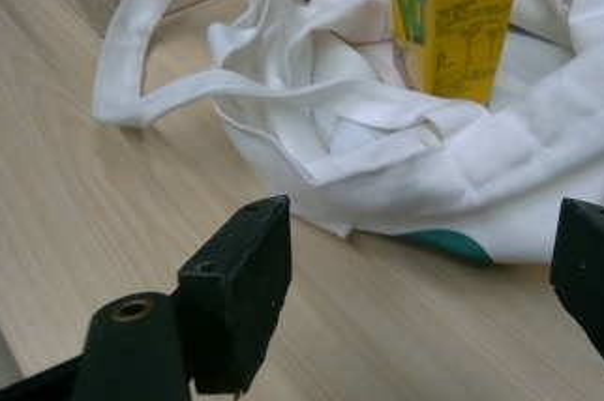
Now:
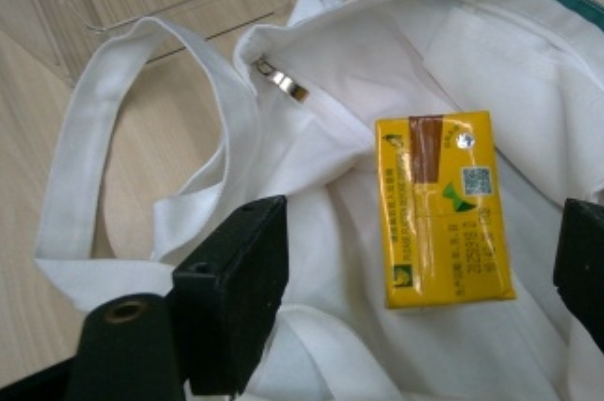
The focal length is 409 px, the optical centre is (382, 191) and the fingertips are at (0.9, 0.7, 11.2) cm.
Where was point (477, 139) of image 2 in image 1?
out of view
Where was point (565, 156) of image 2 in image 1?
[545, 2]
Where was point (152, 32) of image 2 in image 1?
out of view
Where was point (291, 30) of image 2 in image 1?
out of view
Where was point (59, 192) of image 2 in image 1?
[105, 92]
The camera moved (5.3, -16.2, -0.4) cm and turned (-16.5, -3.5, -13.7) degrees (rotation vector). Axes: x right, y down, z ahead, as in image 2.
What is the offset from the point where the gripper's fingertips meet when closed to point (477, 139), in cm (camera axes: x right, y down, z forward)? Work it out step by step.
Match in image 1: out of view, so can't triangulate
Depth by eye ≈ 13.7 cm
Right of the camera = (x - centre x) · depth / focal length = (477 - 382) · 13.7 / 409 = 3.2 cm
Down from the camera = (y - centre y) · depth / focal length = (139 - 191) · 13.7 / 409 = -1.7 cm
From the fingertips = (right, down, depth) - fingertips = (3.2, -1.7, 13.7) - (0.9, 0.7, 11.2) = (2.3, -2.4, 2.5) cm
Between the fingers? no
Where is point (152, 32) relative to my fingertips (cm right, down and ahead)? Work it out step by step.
Match in image 1: out of view, so can't triangulate
Depth by eye ≈ 23.0 cm
Right of the camera = (x - centre x) · depth / focal length = (152 - 382) · 23.0 / 409 = -12.9 cm
Down from the camera = (y - centre y) · depth / focal length = (32 - 191) · 23.0 / 409 = -8.9 cm
From the fingertips = (right, down, depth) - fingertips = (-12.9, -8.9, 23.0) - (0.9, 0.7, 11.2) = (-13.8, -9.6, 11.8) cm
Between the fingers? no
